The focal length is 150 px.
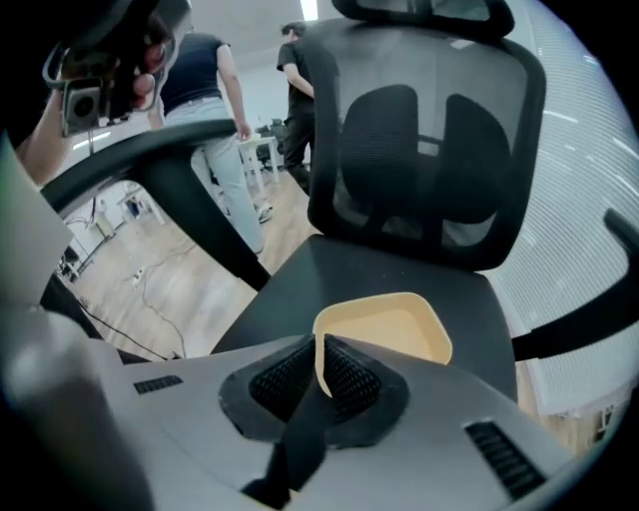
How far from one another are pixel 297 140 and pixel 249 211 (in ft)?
2.12

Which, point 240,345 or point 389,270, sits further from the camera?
point 389,270

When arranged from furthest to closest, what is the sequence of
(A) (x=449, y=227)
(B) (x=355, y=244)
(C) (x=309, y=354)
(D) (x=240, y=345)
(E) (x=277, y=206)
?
(E) (x=277, y=206), (B) (x=355, y=244), (A) (x=449, y=227), (D) (x=240, y=345), (C) (x=309, y=354)

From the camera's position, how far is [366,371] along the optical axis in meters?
0.06

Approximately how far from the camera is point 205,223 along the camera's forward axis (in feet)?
0.60

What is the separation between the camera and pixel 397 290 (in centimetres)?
26.2

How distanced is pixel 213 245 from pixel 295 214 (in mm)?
1363

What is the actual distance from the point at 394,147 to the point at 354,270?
251 mm

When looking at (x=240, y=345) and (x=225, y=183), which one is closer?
(x=240, y=345)

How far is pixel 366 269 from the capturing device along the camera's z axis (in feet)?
1.01

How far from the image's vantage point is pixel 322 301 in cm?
26.0

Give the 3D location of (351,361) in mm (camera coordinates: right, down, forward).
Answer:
(18, 56, 72)

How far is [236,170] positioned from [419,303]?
3.160 feet

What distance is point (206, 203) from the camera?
0.17 m

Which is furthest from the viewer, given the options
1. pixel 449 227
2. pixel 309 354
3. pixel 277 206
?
pixel 277 206

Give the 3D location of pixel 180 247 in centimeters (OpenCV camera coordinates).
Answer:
(-138.1, -13.2, 119.2)

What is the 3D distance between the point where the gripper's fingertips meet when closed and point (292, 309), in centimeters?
15.4

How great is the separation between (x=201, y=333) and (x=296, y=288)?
76.1cm

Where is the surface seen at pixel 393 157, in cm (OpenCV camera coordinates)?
(13.8, -18.8, 22.6)

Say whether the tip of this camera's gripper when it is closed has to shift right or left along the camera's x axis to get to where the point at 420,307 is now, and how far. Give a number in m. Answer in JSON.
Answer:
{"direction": "right", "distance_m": 0.162}

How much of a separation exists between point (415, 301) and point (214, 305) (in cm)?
96.4

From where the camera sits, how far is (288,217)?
1.45m

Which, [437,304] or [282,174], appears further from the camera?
[282,174]

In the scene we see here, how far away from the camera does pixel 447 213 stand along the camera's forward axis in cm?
23.4

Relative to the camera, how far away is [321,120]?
0.777ft

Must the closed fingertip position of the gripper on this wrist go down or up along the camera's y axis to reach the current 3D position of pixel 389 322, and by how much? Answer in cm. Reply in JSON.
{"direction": "down", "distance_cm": 4.3}

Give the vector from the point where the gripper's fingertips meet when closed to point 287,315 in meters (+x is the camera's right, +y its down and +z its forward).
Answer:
(-0.046, 0.042, 0.137)
